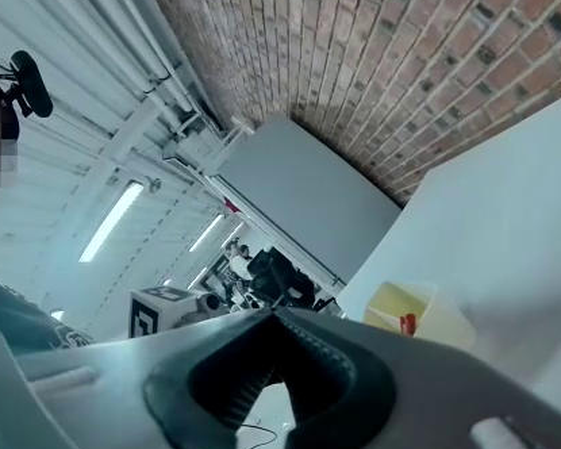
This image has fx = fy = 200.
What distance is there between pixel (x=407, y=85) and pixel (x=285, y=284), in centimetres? 172.9 centimetres
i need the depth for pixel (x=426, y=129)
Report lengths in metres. 0.561 metres
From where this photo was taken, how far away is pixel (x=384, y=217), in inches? 39.3 inches
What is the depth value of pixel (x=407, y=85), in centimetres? 47.8 centimetres
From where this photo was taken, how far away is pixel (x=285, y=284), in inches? 73.7 inches
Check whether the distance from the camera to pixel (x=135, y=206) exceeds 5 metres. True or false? False
